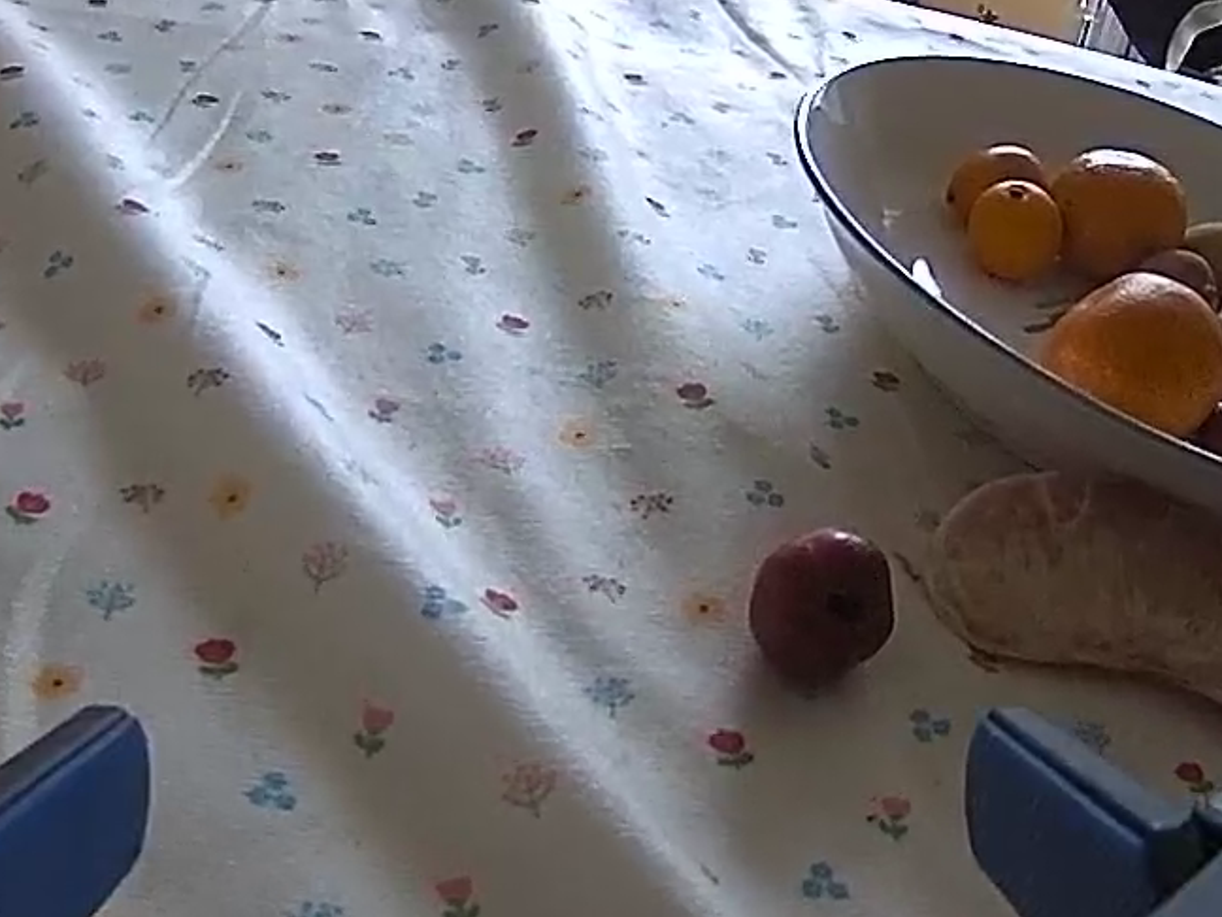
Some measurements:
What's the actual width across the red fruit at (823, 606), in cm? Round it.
about 3 centimetres
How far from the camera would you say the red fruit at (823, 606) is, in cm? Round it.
about 23 centimetres
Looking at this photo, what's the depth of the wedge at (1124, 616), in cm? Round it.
about 24 centimetres
